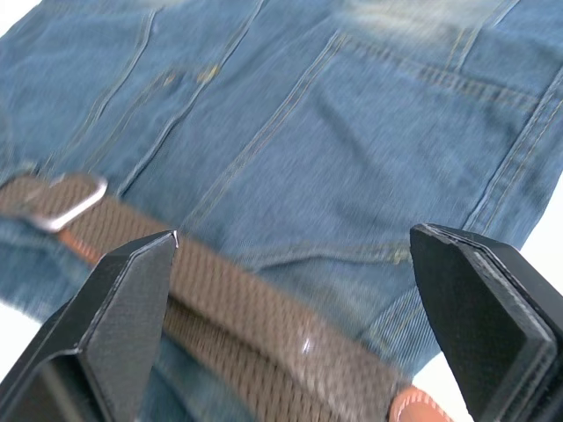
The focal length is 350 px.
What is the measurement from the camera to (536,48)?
0.222 metres

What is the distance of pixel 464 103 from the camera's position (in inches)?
8.75

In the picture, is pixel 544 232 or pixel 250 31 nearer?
pixel 544 232

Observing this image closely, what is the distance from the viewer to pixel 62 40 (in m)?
0.310

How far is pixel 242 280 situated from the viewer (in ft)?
0.521

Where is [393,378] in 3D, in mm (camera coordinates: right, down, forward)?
(44, 68, 134)

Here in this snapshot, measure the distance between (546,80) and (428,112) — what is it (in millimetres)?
75

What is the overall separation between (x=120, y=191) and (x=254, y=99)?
0.111 meters

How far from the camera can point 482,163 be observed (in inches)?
7.89

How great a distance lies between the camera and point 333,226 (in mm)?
195

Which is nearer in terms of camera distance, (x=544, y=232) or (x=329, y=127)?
(x=544, y=232)

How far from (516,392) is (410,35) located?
0.829 ft

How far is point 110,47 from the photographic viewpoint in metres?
0.293

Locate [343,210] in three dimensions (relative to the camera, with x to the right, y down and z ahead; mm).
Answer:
(36, 2, 200)

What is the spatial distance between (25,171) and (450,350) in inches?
11.52

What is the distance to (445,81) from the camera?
0.758 feet
